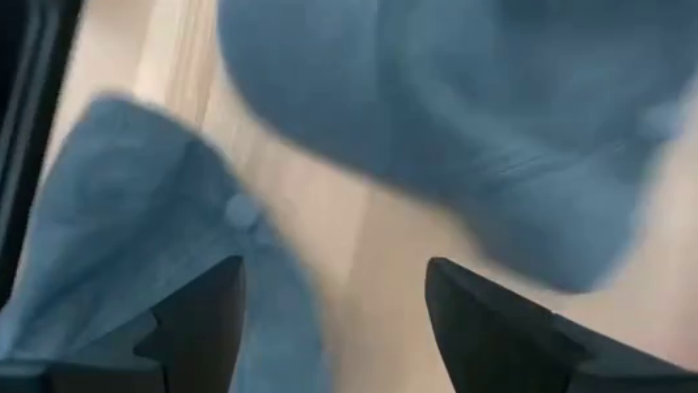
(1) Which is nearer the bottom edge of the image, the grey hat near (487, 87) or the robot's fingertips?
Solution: The robot's fingertips
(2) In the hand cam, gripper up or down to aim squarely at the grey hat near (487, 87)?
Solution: up
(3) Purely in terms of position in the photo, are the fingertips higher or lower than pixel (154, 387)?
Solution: Higher
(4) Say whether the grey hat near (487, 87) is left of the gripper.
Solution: No
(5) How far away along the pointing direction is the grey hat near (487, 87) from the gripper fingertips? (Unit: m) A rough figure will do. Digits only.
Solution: 0.09
